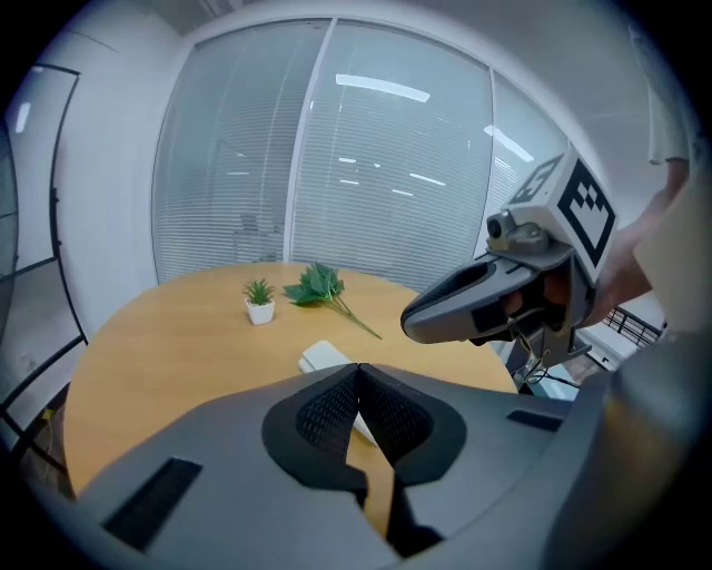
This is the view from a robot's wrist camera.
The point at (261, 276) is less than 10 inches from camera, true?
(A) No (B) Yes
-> A
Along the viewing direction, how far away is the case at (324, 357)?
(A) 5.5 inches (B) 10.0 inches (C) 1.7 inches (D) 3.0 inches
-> B
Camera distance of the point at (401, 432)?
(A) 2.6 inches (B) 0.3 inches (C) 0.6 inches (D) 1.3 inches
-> A
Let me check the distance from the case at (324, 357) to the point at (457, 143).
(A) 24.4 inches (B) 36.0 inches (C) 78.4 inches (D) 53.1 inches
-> D
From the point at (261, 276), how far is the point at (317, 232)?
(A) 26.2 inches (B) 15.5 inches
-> B
